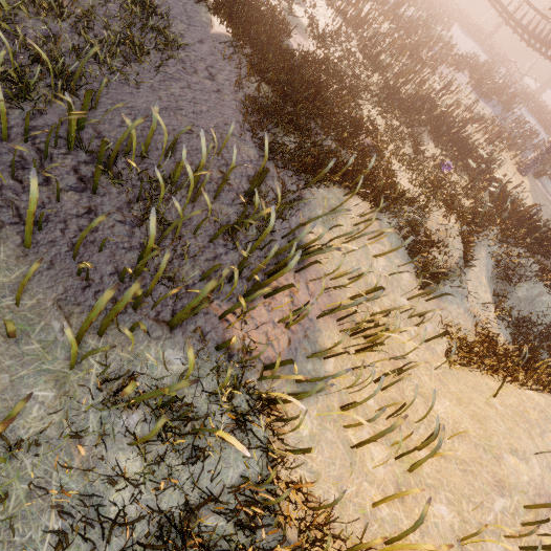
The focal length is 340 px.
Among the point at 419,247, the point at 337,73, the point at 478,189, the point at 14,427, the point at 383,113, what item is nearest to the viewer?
the point at 14,427

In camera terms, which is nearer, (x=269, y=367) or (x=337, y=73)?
(x=269, y=367)

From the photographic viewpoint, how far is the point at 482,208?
547 inches

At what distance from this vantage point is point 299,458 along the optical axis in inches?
194

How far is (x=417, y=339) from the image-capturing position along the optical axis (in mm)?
9072

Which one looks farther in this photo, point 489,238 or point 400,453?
point 489,238

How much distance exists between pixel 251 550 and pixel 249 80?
32.5 feet

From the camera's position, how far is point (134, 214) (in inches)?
184

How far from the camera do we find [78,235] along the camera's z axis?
4281 mm

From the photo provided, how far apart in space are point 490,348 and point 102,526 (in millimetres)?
10939

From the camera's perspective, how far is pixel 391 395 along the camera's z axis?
23.4ft

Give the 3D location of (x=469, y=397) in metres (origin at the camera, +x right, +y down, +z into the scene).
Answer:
(4.66, 2.92, 8.28)

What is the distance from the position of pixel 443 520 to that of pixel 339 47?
53.7 ft

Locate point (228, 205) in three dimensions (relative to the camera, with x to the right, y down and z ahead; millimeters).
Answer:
(-831, -1241, 5872)

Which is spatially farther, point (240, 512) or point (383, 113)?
point (383, 113)

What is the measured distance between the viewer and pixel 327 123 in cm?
1022

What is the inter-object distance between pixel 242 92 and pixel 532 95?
52.4 meters

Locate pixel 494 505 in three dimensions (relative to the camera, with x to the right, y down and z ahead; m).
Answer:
(3.84, 4.02, 6.10)

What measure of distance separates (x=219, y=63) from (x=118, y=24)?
96.8 inches

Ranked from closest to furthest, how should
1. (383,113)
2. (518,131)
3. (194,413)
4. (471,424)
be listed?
(194,413) < (471,424) < (383,113) < (518,131)

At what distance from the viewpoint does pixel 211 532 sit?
3.47m

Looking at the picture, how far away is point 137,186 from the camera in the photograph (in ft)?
17.1

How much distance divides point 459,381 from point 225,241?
7067 mm
